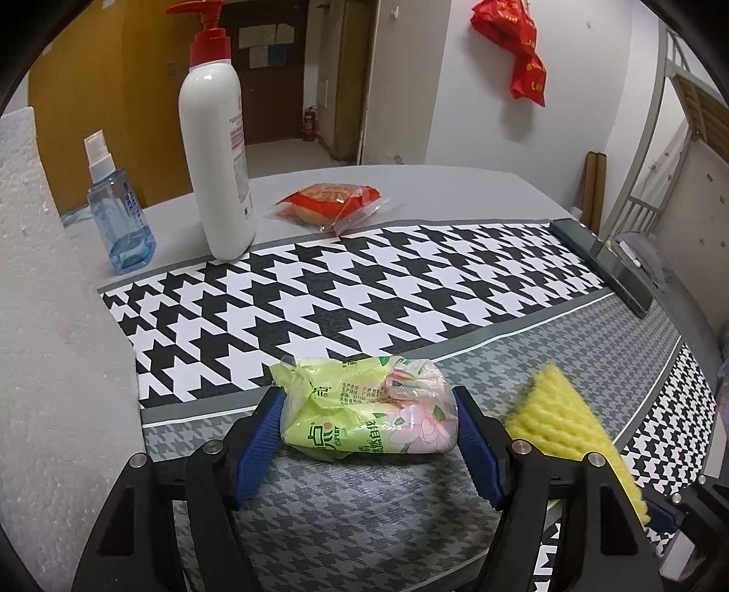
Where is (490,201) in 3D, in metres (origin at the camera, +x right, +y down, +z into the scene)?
(0.156, -0.146, 0.307)

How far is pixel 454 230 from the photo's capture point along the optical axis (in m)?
0.244

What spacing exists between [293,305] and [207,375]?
0.220 ft

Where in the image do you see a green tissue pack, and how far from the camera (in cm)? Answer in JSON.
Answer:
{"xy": [364, 410], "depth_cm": 9.5}

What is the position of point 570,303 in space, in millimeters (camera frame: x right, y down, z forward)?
(175, -12, 195)

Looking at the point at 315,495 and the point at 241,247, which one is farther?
the point at 241,247

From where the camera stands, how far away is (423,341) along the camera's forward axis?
15.9 centimetres

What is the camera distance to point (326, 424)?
9.2 cm

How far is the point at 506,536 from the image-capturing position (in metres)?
0.042

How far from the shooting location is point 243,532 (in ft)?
0.276

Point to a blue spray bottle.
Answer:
[119,213]

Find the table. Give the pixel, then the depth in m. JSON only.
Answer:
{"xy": [455, 186], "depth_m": 0.319}

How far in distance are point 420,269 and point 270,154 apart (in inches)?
121.41

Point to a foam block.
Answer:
[41, 283]

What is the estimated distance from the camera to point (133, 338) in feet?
0.454

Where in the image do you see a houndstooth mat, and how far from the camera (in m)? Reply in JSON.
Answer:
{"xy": [346, 283], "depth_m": 0.185}

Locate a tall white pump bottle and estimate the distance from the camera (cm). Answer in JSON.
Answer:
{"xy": [216, 154], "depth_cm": 13.1}

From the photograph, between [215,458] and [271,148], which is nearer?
[215,458]

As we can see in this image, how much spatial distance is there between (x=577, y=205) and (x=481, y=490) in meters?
2.436

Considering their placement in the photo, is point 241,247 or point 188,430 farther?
point 241,247

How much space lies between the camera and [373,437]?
0.091 m

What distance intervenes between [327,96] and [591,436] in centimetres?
319.8

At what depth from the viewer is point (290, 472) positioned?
4.18 inches
